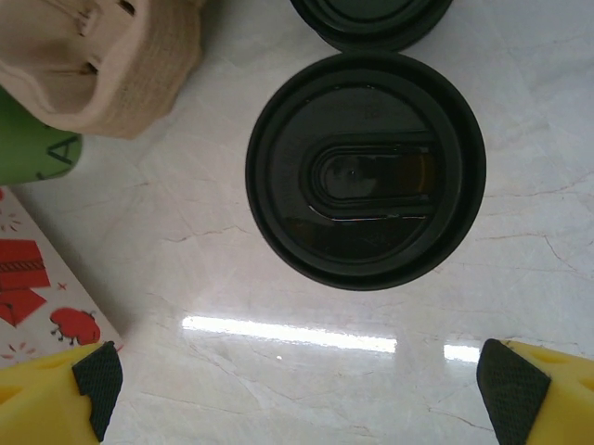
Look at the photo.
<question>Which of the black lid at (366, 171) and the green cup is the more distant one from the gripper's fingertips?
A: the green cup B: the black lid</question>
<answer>A: the green cup</answer>
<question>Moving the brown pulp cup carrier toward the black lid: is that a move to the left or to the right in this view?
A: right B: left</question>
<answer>A: right</answer>
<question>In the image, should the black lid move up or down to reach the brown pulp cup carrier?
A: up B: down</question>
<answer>A: up</answer>
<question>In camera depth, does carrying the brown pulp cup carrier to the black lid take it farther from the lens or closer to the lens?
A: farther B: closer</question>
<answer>B: closer</answer>
